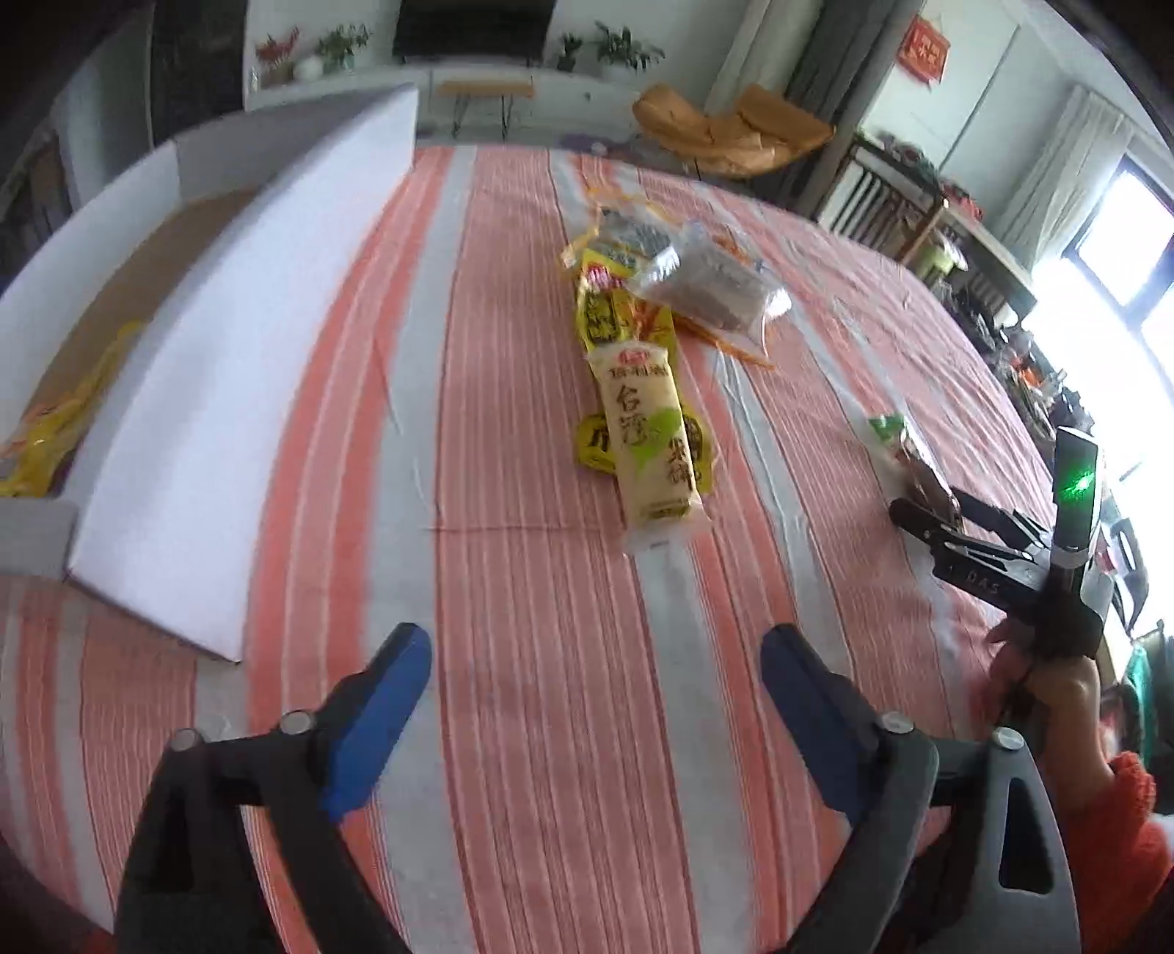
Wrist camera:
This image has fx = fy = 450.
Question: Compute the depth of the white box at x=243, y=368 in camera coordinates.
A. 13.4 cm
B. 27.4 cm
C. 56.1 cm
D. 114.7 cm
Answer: A

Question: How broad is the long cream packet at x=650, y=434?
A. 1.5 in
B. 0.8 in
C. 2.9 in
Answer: A

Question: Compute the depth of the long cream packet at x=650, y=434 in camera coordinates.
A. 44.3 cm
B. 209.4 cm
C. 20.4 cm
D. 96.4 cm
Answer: C

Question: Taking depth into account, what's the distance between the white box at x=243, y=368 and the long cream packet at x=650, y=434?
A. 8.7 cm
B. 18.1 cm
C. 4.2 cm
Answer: B

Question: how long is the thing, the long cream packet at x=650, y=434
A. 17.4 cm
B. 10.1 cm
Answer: B

